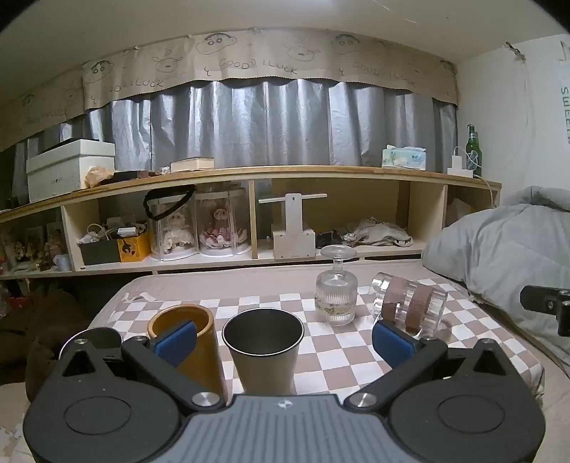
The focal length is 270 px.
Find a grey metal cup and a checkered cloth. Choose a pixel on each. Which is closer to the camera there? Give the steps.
Grey metal cup: at (262, 338), depth: about 30.4 cm
Checkered cloth: at (337, 360), depth: about 35.7 cm
Depths: 30.4 < 35.7
Closer to the camera: grey metal cup
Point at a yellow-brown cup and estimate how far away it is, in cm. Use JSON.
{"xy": [202, 365], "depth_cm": 24.4}
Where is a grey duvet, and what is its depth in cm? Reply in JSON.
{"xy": [511, 246], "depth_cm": 50.8}
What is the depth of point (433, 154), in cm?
106.3
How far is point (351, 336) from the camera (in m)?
0.408
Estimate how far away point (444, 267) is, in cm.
73.3
